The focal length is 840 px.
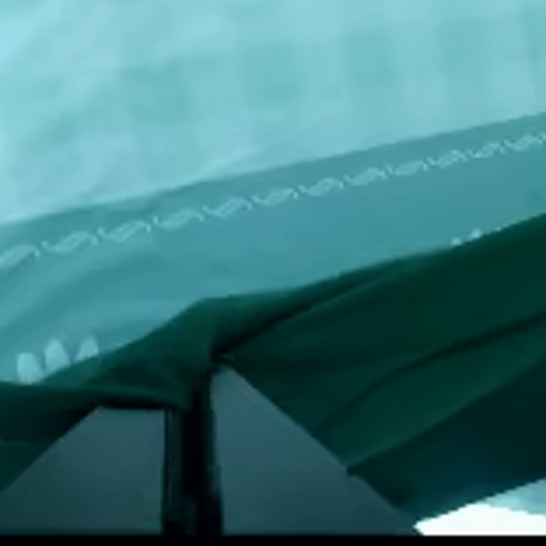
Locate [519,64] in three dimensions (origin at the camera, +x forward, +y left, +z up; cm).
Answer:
(61.7, -17.6, 15.0)

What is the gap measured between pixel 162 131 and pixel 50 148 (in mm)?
69

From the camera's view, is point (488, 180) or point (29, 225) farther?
point (488, 180)

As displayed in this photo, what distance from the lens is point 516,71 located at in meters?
0.615

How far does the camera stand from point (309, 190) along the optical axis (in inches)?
21.41

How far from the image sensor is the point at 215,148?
516mm

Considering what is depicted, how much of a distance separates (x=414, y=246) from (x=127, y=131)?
21.2 centimetres

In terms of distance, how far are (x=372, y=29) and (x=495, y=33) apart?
10.1 cm

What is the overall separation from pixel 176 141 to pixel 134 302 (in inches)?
3.96

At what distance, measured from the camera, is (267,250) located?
53.1cm

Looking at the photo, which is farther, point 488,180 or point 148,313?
point 488,180

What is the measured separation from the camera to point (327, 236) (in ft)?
1.803

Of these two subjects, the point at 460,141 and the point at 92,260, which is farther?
the point at 460,141

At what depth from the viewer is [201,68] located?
0.512 metres

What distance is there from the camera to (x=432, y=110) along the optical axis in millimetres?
585

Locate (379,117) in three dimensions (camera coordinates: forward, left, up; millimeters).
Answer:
(566, -71, 104)

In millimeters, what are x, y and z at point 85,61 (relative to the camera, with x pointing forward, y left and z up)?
(481, 109, 124)

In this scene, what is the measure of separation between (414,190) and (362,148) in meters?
0.049

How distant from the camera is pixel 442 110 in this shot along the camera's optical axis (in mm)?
588

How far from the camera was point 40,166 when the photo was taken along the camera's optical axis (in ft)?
1.540

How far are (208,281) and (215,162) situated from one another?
73 mm
